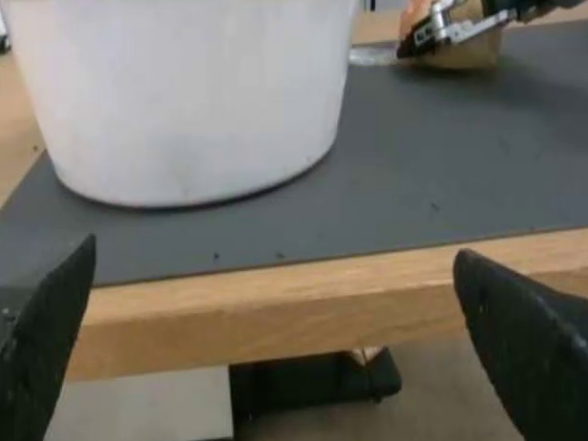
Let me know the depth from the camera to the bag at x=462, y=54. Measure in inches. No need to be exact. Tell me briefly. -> The bag at x=462, y=54 appears at a camera distance of 17in.
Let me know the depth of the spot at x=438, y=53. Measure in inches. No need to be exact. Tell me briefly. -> The spot at x=438, y=53 appears at a camera distance of 17in.
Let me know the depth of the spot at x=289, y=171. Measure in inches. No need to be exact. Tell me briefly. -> The spot at x=289, y=171 appears at a camera distance of 10in.
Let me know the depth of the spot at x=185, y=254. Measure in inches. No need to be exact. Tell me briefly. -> The spot at x=185, y=254 appears at a camera distance of 8in.
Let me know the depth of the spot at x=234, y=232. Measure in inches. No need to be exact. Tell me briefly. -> The spot at x=234, y=232 appears at a camera distance of 9in.
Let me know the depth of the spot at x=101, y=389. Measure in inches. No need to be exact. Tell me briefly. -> The spot at x=101, y=389 appears at a camera distance of 40in.
